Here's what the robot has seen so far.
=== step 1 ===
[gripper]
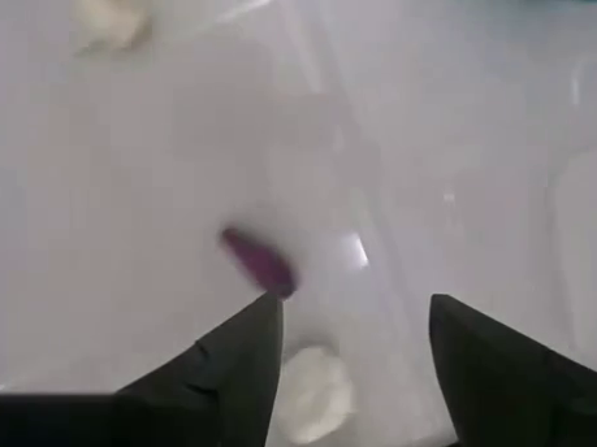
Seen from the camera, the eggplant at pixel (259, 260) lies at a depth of 253mm.
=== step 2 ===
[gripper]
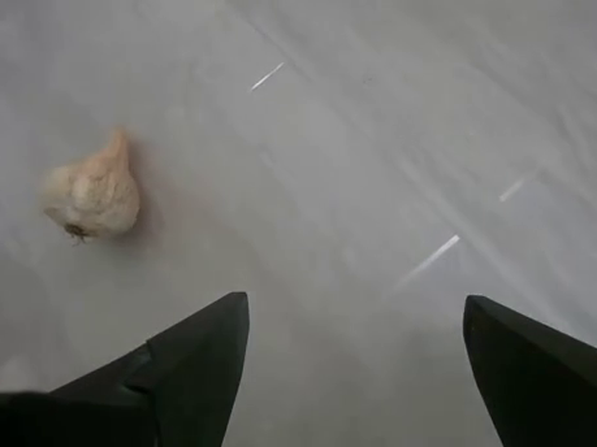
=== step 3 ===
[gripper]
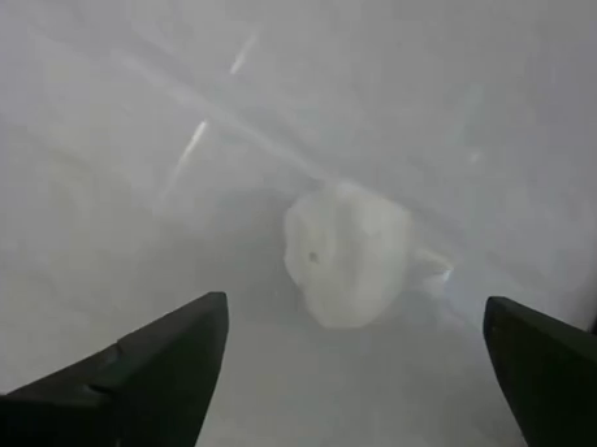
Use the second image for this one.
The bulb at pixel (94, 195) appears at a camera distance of 184mm.
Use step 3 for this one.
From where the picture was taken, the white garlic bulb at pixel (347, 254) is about 198mm away.
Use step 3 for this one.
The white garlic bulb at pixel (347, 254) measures 65mm across.
